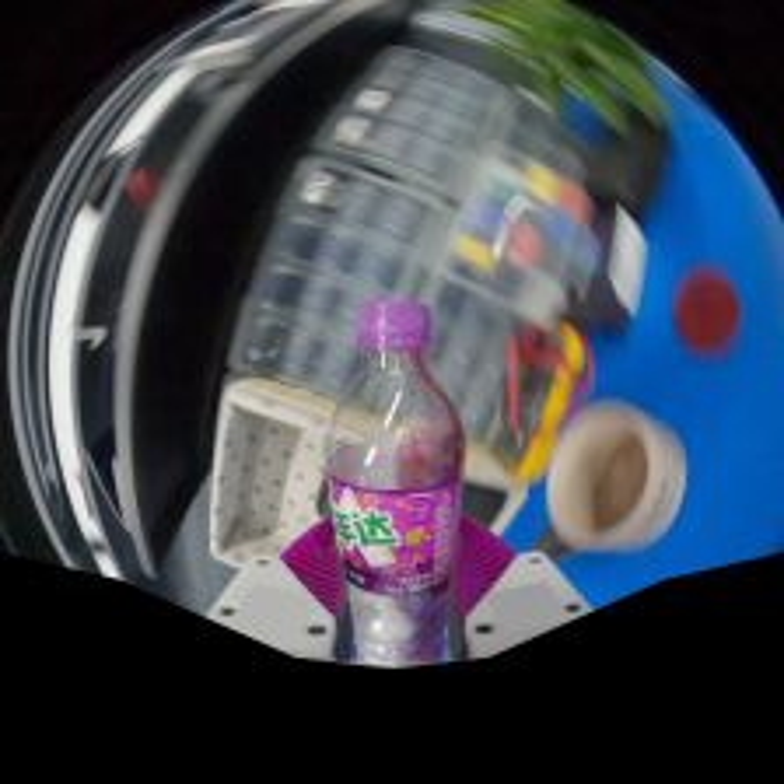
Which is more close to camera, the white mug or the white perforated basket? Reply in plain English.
It's the white mug.

